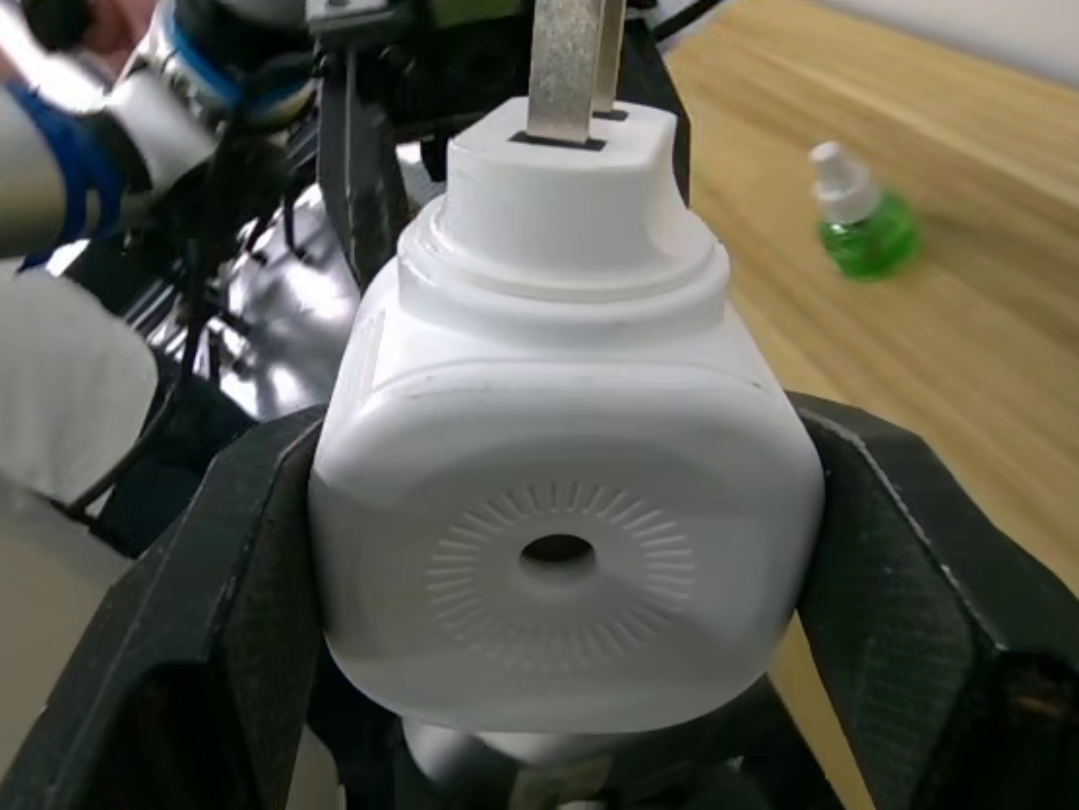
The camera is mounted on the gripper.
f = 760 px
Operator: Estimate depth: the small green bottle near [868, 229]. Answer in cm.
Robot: Looks like 38.1 centimetres.
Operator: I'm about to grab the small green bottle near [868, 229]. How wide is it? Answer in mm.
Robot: About 39 millimetres across.
